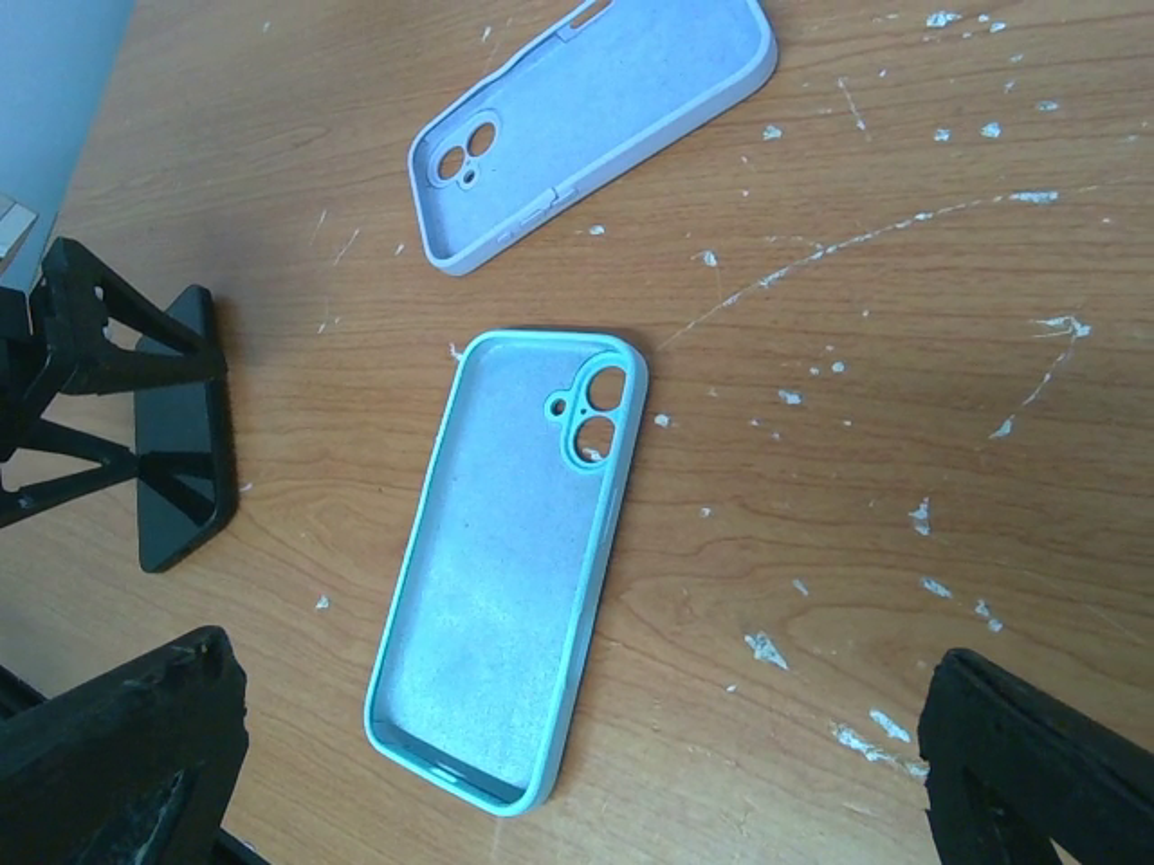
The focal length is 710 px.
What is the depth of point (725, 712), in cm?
19.2
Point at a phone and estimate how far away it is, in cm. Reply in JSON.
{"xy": [622, 76], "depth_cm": 26.5}
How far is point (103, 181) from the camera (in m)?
0.51
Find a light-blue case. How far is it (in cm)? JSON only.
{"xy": [487, 638], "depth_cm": 23.4}
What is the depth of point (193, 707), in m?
0.08
